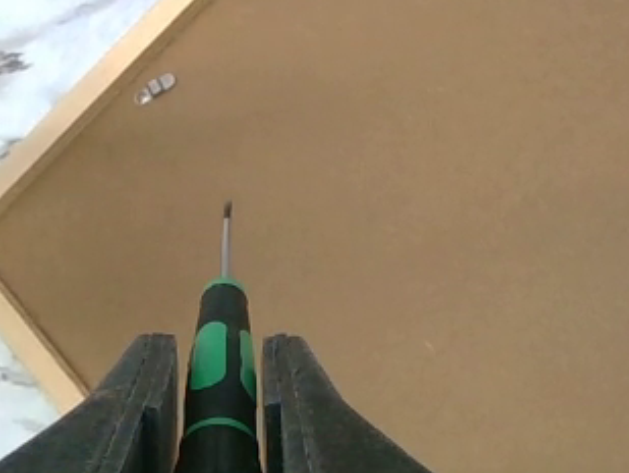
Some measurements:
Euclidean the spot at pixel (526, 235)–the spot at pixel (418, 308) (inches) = 2.2
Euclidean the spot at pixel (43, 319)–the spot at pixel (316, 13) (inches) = 7.9
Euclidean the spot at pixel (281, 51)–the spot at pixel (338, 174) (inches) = 2.7
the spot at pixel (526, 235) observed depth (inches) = 13.7
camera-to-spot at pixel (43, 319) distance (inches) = 15.1
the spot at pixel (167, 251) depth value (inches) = 14.9
